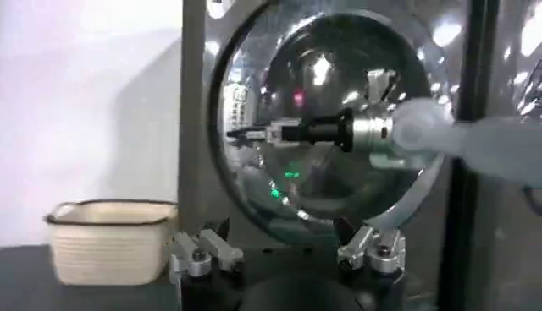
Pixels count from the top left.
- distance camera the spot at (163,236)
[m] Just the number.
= 0.810
